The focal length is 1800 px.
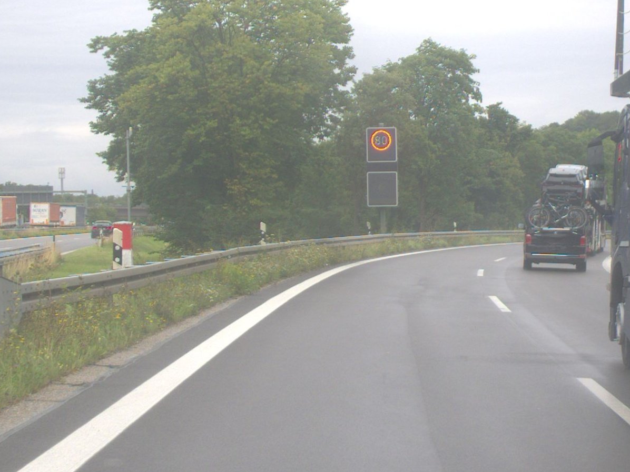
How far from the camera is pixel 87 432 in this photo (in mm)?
12458

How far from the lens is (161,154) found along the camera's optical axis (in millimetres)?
51508

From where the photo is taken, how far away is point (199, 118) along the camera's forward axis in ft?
165

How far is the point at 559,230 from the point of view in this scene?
51.7 m

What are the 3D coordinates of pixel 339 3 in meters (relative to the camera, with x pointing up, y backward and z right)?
(6.86, -53.55, 0.73)

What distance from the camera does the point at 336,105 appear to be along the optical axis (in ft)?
174

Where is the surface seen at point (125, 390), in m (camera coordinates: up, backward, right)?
(-1.31, -15.46, -1.62)

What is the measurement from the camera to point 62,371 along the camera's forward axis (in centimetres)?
1569

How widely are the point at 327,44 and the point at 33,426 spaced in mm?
43165

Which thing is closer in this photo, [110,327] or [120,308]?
[110,327]

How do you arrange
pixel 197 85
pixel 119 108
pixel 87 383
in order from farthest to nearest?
pixel 119 108 → pixel 197 85 → pixel 87 383

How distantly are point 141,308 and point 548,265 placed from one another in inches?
1304

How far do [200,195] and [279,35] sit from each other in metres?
10.4

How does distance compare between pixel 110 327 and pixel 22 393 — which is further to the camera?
pixel 110 327

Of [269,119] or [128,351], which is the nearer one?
[128,351]

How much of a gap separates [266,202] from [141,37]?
19.8 ft

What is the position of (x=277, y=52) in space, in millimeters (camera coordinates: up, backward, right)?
(5058, -49964, -1048)

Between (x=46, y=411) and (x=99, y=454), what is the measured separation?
7.75 feet

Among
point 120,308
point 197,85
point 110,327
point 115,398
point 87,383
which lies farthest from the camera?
point 197,85

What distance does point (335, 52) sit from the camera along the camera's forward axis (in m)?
50.5

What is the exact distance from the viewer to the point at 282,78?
162ft

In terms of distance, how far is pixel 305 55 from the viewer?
51.3 meters

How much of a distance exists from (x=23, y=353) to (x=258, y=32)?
3680 centimetres
